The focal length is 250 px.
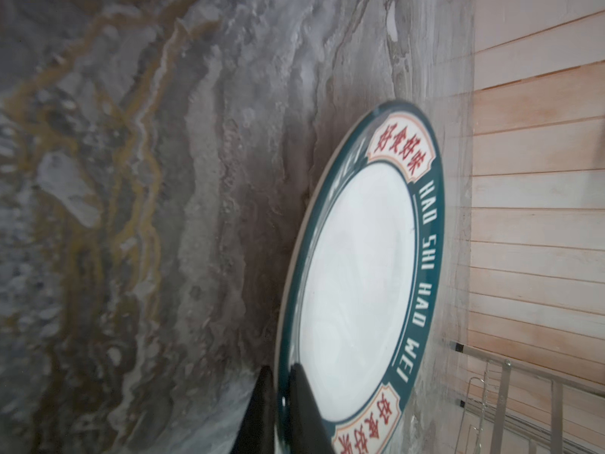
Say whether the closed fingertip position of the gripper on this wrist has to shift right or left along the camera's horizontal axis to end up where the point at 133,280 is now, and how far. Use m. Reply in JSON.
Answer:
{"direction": "left", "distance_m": 0.037}

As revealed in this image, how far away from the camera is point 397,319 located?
202 millimetres

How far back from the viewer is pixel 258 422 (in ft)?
0.212

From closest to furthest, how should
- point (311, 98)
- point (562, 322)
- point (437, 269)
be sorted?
point (311, 98) < point (437, 269) < point (562, 322)

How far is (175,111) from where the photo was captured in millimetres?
70

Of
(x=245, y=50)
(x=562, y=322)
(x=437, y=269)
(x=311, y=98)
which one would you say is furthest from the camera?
(x=562, y=322)

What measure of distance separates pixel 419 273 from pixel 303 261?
0.164m

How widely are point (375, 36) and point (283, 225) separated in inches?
5.11

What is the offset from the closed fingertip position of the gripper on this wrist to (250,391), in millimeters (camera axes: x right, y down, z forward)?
(-14, 10, 9)

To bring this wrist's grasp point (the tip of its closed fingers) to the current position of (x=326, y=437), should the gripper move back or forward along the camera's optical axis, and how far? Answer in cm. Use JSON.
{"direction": "back", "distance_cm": 3.1}

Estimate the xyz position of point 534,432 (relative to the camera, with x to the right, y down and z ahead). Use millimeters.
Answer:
(653, 541, 756)

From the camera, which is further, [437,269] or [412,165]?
[437,269]

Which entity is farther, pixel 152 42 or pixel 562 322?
pixel 562 322

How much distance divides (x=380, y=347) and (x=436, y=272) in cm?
8.2

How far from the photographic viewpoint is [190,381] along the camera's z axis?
0.080 metres

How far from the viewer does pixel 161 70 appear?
6.6cm

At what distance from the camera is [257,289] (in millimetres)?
99

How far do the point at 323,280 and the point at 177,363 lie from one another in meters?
0.073

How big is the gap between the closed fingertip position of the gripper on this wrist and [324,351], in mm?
47

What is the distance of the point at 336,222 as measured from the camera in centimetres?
13.1

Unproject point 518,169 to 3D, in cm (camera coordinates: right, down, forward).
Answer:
(35.6, -8.8, 45.4)

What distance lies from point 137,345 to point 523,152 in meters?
0.561

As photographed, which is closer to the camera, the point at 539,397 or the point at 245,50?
the point at 245,50

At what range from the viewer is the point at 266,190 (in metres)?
0.099

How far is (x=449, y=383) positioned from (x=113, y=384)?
2.052ft

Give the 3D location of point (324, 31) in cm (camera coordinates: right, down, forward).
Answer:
(1.0, -8.4, 12.1)

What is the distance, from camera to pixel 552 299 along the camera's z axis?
54.7 cm
